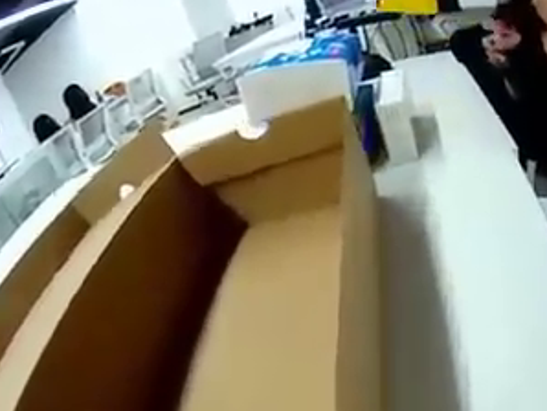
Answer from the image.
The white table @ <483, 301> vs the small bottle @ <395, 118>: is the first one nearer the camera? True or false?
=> true
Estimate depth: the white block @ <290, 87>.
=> 32.4 cm
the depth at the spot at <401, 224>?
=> 28.0 cm
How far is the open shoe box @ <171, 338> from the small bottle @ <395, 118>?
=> 26.1 cm
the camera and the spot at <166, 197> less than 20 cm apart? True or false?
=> false
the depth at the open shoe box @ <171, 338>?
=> 24.4 cm
